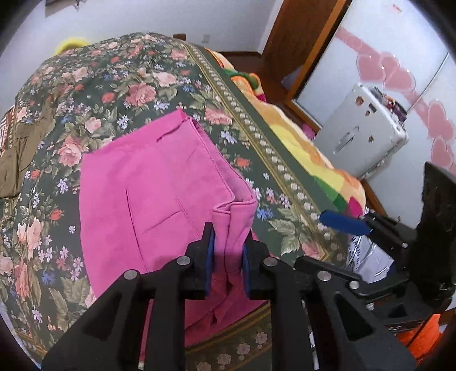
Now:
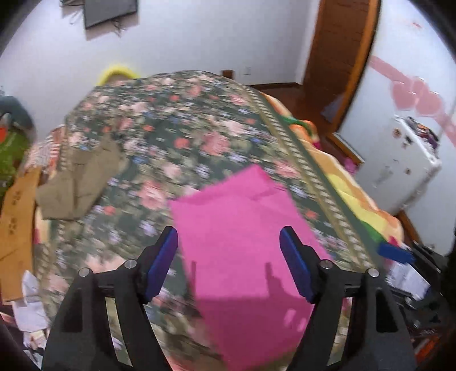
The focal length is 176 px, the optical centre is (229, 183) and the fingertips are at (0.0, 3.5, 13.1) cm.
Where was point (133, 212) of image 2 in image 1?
[52, 171]
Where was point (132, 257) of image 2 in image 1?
[44, 218]
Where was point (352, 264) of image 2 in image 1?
[299, 225]
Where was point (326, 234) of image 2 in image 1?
[264, 187]
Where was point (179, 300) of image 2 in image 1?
[78, 261]
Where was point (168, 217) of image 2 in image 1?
[80, 172]
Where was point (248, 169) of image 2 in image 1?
[168, 114]
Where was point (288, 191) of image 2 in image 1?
[215, 136]
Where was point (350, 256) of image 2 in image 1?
[296, 214]
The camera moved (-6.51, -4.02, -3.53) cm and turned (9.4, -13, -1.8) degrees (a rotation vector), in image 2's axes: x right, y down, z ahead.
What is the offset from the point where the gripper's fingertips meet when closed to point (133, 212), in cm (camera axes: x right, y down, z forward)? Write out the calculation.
Match in image 1: (52, 171)
Lens distortion: too large to triangulate
Depth ≈ 24.4 cm
Right of the camera ≈ -15.0 cm
Down from the camera ≈ 4.5 cm
Offset = (right, down, depth) − fingertips = (-15.0, 4.5, 24.4) − (0.0, 3.5, 13.1) = (-15.0, 1.0, 11.3) cm
Is that point where the fingertips would close? no
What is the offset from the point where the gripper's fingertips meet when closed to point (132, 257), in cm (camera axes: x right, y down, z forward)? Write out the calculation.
Match in image 1: (44, 218)
Lens distortion: too large to triangulate
Depth ≈ 19.1 cm
Right of the camera ≈ -12.7 cm
Down from the camera ≈ 9.7 cm
Offset = (right, down, depth) − fingertips = (-12.7, 9.7, 19.1) − (0.0, 3.5, 13.1) = (-12.7, 6.2, 6.0) cm
Is that point where the fingertips would close? no
